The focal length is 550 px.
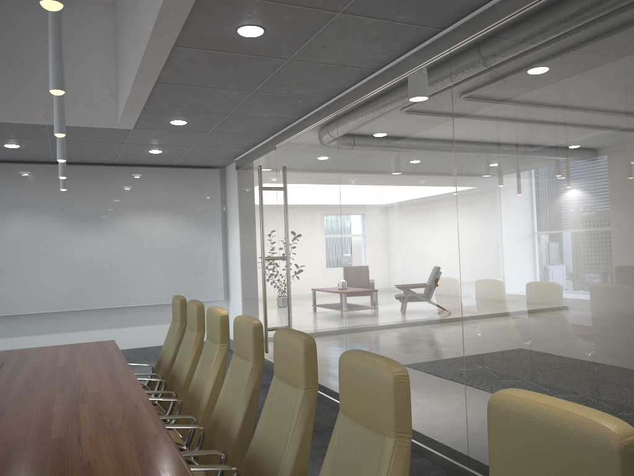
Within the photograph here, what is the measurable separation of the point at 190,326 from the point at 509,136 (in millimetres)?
3137

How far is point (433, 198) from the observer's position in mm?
4558

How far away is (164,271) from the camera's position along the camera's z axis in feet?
32.7

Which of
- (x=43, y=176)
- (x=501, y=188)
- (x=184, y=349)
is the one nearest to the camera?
(x=501, y=188)

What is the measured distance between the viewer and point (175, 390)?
192 inches

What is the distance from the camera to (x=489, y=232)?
3.96m

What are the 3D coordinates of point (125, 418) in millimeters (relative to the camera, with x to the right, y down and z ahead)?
(-1092, 1032, 3139)

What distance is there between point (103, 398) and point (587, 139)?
342 cm

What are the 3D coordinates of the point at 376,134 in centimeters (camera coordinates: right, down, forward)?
(58, -101, 538)

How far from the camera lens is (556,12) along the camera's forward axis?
133 inches

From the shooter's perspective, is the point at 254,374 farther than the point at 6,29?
No

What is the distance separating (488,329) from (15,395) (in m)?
3.37

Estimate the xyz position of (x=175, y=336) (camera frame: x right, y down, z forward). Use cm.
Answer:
(-142, 99, 551)

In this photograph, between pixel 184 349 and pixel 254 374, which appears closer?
pixel 254 374

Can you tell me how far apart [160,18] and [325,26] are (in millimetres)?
1207

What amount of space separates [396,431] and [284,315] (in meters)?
5.95

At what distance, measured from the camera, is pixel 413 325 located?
4868mm

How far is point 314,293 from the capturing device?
268 inches

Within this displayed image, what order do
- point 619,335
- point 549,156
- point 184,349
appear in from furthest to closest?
point 184,349 → point 549,156 → point 619,335

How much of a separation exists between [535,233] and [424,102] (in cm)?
163

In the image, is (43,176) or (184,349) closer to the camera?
(184,349)

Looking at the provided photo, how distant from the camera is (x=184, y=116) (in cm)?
666

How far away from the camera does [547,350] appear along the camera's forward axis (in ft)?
11.5
